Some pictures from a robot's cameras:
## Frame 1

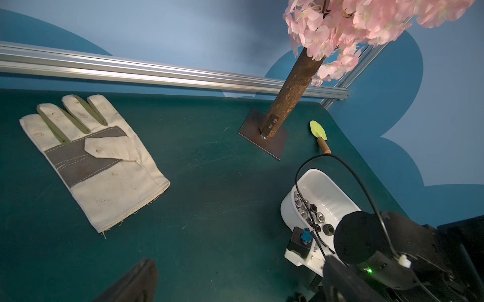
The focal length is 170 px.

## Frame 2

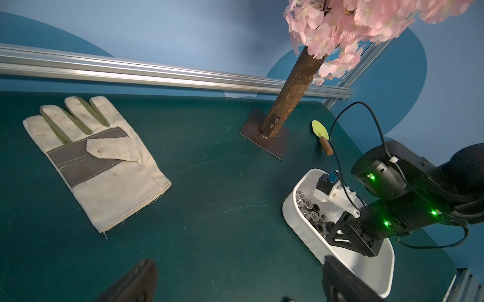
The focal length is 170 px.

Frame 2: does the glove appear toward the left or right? left
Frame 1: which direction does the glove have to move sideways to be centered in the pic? right
